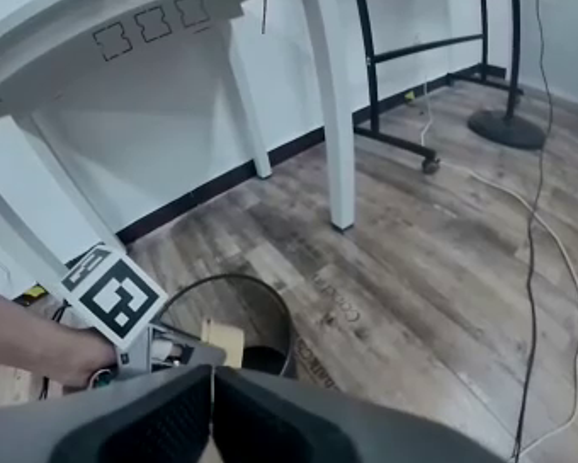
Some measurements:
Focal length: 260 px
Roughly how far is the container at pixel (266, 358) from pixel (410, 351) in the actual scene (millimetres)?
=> 324
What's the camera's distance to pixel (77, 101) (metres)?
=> 0.617
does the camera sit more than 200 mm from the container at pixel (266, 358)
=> Yes
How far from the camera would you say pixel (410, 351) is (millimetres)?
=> 541
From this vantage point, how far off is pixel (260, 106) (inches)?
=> 41.5
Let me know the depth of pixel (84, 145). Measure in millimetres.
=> 696
